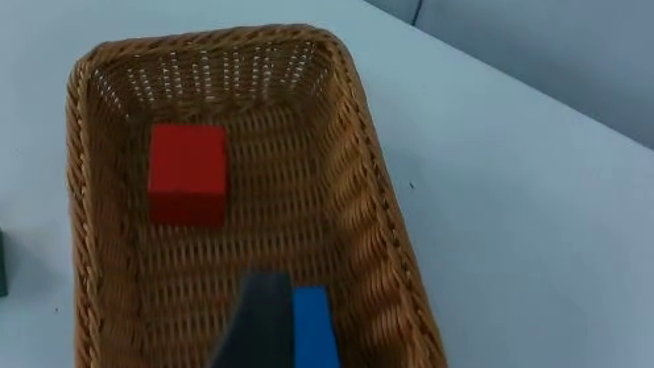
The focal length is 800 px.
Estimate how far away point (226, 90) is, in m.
0.579
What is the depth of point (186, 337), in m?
0.496
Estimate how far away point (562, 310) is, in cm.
52.0
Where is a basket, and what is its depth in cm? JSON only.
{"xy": [81, 164], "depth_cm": 50.1}
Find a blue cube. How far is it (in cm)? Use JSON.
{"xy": [310, 355], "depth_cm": 43.8}
